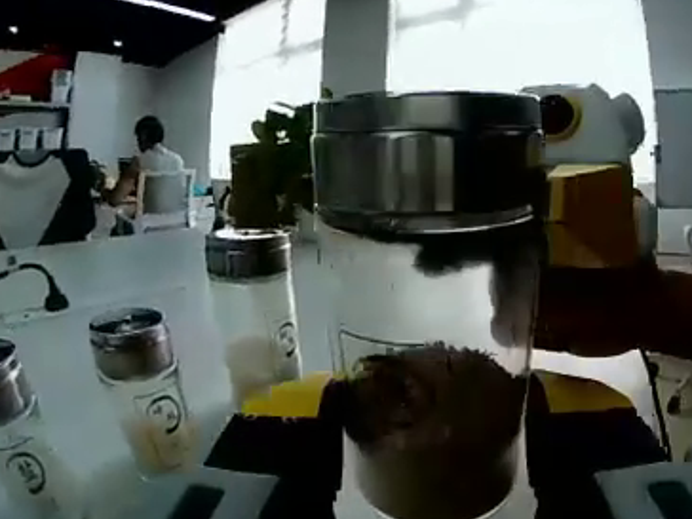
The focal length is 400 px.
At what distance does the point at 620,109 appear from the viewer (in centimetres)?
16.0

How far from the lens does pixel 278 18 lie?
3273 mm

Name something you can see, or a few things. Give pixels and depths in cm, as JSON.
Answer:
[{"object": "seasoning bottle", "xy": [424, 318], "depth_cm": 8.1}]

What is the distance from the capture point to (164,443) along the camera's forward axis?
0.171 m

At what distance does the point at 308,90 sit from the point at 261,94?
64.4 cm

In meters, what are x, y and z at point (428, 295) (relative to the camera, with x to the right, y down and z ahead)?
(0.016, 0.007, 0.079)

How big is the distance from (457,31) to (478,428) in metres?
2.695

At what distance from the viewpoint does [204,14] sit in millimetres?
3367

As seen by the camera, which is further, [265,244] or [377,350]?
[265,244]

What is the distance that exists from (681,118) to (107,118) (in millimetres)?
5551

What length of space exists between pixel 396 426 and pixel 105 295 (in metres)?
0.543

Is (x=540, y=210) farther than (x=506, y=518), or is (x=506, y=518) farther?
(x=506, y=518)

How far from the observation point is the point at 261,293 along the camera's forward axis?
0.226 m

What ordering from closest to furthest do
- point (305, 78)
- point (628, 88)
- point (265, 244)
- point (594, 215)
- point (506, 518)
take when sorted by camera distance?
1. point (594, 215)
2. point (506, 518)
3. point (265, 244)
4. point (628, 88)
5. point (305, 78)

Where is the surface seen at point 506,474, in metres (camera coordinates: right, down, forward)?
(0.042, 0.064, 0.097)

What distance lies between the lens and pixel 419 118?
68 millimetres

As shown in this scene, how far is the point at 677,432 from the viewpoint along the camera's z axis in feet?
3.198

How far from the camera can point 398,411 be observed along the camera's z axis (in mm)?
90
